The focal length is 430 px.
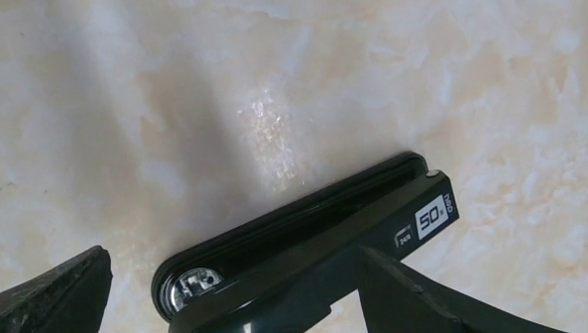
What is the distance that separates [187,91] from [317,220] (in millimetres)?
90

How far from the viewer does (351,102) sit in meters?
0.224

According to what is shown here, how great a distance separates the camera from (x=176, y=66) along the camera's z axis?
0.195m

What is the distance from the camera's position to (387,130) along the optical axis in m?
0.233

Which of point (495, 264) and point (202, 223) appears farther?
point (495, 264)

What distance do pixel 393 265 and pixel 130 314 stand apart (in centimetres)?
15.0

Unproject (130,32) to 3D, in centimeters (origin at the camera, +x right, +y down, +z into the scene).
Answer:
(-7.3, -6.0, 18.7)

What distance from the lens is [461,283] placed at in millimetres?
267

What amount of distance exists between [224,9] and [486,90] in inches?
5.78

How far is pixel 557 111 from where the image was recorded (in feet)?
0.863

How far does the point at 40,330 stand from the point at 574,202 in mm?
299

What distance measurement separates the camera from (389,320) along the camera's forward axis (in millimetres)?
118

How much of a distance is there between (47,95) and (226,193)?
3.68 inches

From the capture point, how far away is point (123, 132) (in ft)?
0.633

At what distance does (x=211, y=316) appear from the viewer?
157mm

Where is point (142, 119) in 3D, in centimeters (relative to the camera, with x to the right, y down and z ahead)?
(-7.1, -2.2, 19.5)

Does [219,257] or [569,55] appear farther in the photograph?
[569,55]

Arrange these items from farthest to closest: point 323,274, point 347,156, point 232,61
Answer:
point 347,156 → point 232,61 → point 323,274

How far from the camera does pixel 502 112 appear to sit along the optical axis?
252 millimetres

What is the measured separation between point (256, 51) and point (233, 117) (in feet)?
0.108

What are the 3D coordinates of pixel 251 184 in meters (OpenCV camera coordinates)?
(-0.022, 0.009, 0.216)

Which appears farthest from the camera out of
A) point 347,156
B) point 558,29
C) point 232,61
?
point 558,29

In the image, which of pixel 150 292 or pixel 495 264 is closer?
pixel 150 292
